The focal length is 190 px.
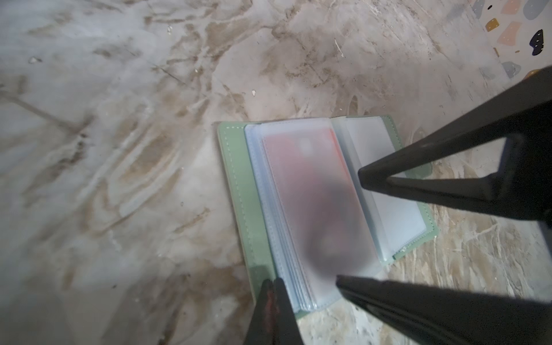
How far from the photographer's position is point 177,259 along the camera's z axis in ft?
0.291

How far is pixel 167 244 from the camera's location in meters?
0.089

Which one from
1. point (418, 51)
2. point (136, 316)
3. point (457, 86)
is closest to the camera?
point (136, 316)

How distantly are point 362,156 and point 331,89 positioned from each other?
6.1 cm

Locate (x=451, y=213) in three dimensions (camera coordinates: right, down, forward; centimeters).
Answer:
(17.3, 2.8, 18.8)

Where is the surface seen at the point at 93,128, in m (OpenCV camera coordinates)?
(-0.081, -0.023, 0.088)

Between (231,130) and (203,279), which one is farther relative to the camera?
(231,130)

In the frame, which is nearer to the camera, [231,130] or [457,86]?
[231,130]

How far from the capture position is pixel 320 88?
15.7 centimetres

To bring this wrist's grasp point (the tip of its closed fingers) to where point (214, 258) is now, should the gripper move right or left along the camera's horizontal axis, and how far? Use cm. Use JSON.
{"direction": "left", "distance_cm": 2.7}

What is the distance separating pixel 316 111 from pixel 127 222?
13.4 cm

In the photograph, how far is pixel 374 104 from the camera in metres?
0.182

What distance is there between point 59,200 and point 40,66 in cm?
5.9

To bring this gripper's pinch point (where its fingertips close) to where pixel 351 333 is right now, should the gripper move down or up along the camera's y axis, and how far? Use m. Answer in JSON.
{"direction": "down", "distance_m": 0.032}

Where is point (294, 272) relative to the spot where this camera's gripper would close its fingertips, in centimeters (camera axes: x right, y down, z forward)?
(1.2, -0.7, 0.6)

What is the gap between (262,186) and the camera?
10.7cm

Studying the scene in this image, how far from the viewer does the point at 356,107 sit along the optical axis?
170 millimetres

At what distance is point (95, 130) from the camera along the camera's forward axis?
8.9 cm

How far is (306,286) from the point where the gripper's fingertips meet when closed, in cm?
1.9

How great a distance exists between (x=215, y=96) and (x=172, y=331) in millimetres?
112

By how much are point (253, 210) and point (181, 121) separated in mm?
59

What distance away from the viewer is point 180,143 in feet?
0.335

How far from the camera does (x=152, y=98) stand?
4.03 inches

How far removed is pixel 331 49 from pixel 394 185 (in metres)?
0.132

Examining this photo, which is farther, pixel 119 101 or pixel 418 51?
pixel 418 51

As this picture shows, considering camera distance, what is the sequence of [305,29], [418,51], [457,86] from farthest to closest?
[457,86], [418,51], [305,29]

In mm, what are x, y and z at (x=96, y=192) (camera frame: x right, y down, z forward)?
(-75, 4, 83)
